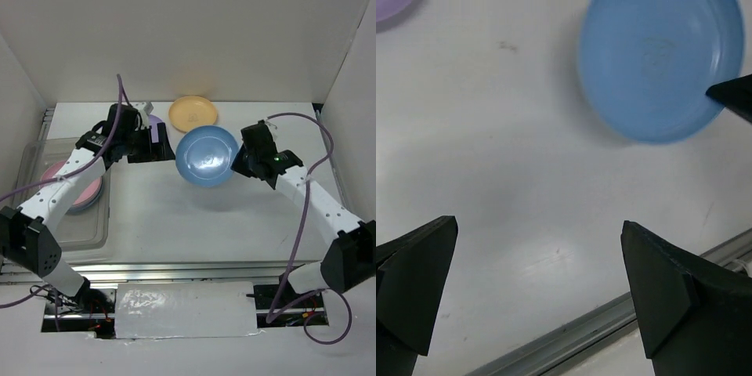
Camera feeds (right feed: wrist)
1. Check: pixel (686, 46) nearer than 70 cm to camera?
Yep.
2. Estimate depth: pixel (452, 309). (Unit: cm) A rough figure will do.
36 cm.
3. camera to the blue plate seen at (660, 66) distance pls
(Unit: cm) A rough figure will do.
36 cm.
